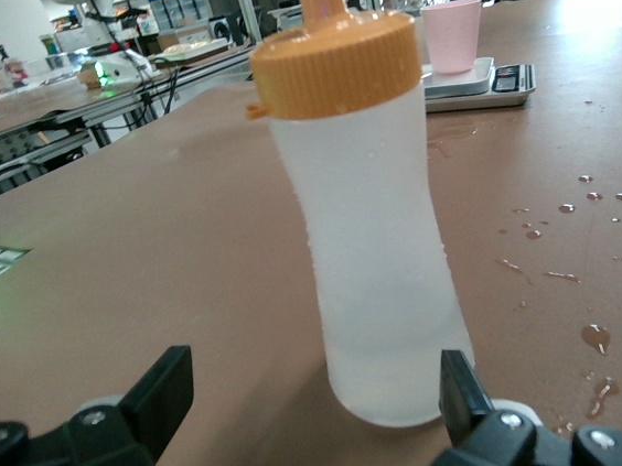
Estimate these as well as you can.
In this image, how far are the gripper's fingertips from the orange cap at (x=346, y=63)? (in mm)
Around 110mm

